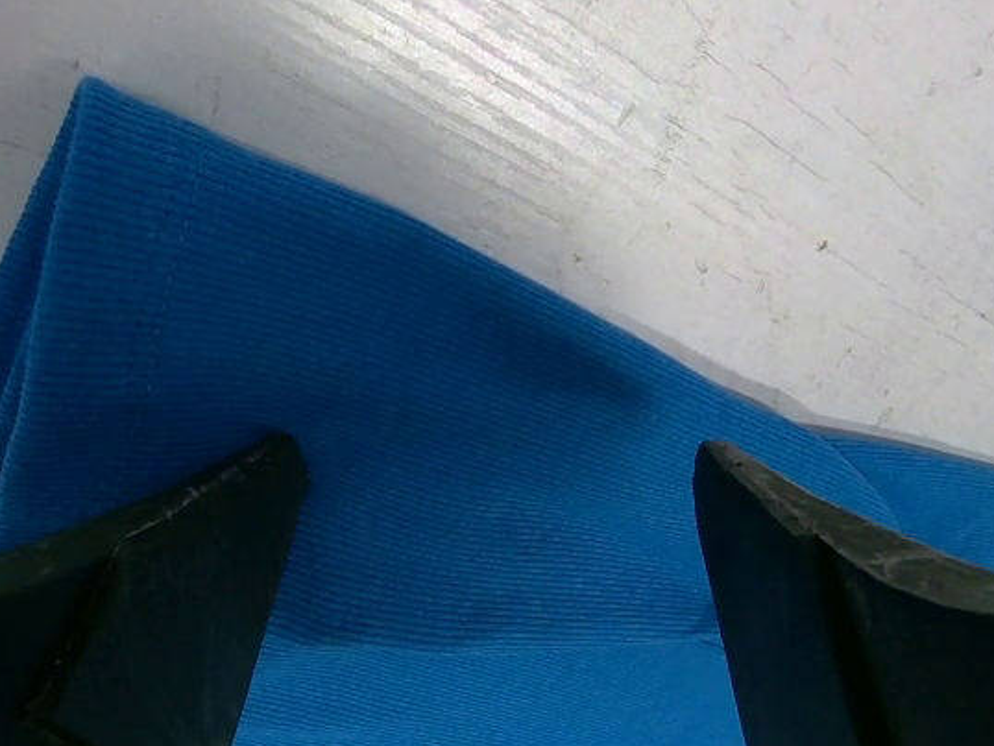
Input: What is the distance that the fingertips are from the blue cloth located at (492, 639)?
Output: Distance from the claw tips to the blue cloth located at (492, 639) is estimated at 5.6 cm.
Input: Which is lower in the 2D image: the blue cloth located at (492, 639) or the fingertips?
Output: The blue cloth located at (492, 639) is lower in the 2D image.
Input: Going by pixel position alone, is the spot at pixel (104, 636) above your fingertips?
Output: No.
